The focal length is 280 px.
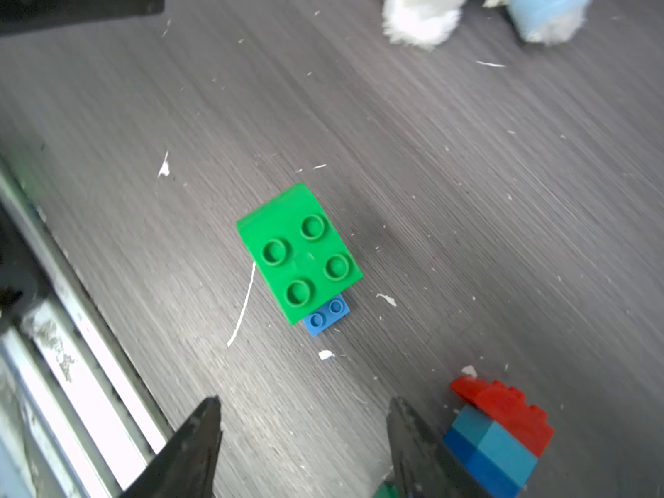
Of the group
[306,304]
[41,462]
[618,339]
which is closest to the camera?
[306,304]

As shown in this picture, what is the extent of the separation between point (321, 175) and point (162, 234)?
0.13 metres

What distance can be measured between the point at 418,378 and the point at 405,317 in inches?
1.61

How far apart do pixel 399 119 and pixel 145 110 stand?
0.22 meters

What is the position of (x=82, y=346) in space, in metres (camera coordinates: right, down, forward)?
(-0.189, 0.069, 0.195)

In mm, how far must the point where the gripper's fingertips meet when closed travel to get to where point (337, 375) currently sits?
115

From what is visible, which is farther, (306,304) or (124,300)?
(124,300)

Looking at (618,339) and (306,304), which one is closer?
(306,304)

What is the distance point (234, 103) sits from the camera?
0.769ft

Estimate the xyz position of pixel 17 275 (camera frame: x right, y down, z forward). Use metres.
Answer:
(-0.234, 0.019, 0.188)

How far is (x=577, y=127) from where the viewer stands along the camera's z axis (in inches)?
9.89

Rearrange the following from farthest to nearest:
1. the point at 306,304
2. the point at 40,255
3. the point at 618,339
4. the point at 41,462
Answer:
the point at 618,339, the point at 40,255, the point at 41,462, the point at 306,304

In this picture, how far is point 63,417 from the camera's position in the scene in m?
0.18

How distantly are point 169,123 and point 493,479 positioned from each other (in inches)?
12.95

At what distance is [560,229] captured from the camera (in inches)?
9.22

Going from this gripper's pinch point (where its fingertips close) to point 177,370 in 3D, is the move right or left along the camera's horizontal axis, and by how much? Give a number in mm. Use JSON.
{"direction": "left", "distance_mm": 107}

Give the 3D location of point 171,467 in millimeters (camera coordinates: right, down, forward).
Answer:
(-37, 47, 61)

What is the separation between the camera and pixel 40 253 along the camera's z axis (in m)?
0.20

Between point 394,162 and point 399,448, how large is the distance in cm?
19.6

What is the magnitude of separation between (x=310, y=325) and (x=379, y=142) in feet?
0.49

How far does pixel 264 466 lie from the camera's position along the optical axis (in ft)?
0.62

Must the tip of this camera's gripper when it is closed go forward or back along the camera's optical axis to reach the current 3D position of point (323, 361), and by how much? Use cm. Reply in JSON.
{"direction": "forward", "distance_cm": 11.0}

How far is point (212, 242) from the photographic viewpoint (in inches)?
8.40

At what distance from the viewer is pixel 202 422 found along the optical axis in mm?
76

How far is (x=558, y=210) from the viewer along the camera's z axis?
237 millimetres

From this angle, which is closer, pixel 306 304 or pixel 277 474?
pixel 306 304

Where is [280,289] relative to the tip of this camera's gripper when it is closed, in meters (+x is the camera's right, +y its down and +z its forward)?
(-0.011, -0.038, 0.003)
